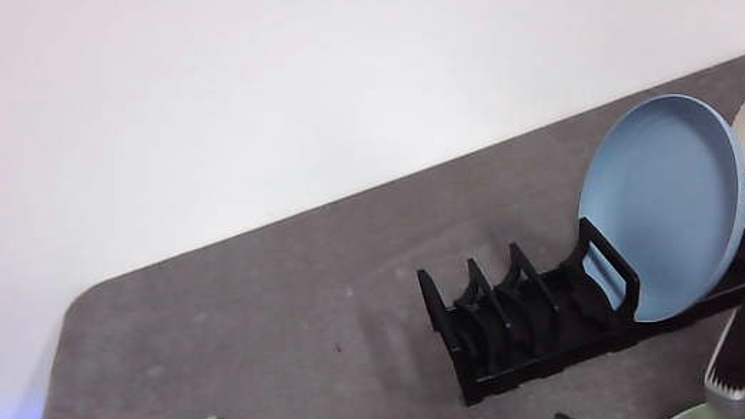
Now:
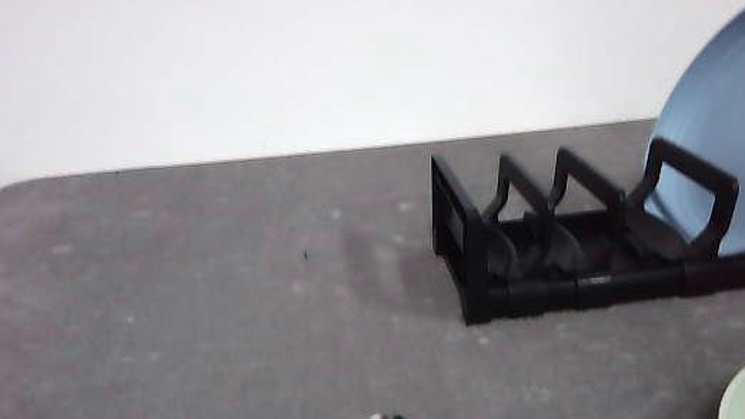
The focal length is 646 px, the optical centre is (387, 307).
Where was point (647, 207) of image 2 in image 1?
[584, 264]
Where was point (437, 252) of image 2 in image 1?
[434, 329]
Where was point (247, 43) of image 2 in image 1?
[237, 141]
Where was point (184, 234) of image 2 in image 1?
[240, 338]
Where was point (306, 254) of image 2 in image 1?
[338, 346]
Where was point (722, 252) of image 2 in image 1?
[637, 319]
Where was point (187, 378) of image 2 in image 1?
out of view
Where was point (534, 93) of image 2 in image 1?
[486, 113]
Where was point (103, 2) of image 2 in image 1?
[111, 143]
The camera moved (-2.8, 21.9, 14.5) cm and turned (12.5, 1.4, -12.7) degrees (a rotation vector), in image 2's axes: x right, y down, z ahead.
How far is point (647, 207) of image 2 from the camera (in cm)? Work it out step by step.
Match in image 1: (584, 264)
Lens distortion: small
With the camera's turn undone = (584, 264) rotated by (-12.5, -1.4, 12.7) degrees = (559, 448)
Parallax in y = 448 - 207 = 241 px
Pixels from centre = 448 - 307 = 141 px
Depth = (focal length × move down - pixels from centre × move ahead) / parallax = (646 × 21.9 - 141 × 14.5) / 241 = (14147.4 - 2044.5) / 241 = 12102.9 / 241 = 50.2 cm
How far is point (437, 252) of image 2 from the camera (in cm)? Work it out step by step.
Match in image 1: (434, 329)
Lens distortion: small
With the camera's turn undone = (434, 329) rotated by (-12.5, -1.4, 12.7) degrees = (397, 481)
Parallax in y = 481 - 252 = 229 px
Pixels from centre = 481 - 307 = 174 px
Depth = (focal length × move down - pixels from centre × move ahead) / parallax = (646 × 21.9 - 174 × 14.5) / 229 = (14147.4 - 2523) / 229 = 11624.4 / 229 = 50.8 cm
